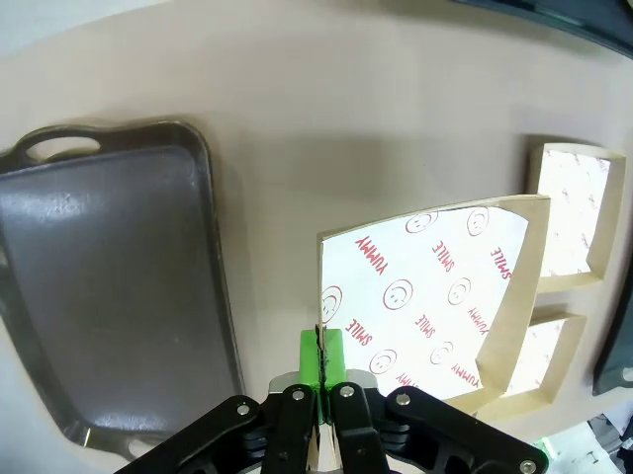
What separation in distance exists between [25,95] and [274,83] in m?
0.247

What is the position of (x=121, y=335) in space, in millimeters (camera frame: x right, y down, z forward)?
(-202, 97, 325)

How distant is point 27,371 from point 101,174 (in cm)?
27.9

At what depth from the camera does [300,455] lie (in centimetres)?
7.3

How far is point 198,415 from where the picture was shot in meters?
0.367

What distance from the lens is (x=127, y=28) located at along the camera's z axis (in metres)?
0.232

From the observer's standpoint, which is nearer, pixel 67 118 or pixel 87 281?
pixel 67 118

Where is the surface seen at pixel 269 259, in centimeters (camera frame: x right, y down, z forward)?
(-4.0, 1.5, 30.9)

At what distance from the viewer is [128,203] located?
0.281 meters

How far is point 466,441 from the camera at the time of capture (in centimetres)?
7.5

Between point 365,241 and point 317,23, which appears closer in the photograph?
point 365,241

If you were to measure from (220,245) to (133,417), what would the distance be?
0.885 feet

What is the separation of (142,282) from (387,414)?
28.1cm

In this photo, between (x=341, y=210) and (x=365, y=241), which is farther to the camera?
(x=341, y=210)

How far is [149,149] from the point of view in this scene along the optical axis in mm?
266

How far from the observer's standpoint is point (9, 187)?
265mm

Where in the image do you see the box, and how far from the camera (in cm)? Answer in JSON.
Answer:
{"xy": [425, 297], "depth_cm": 16.5}

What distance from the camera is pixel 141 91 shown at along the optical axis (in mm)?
252
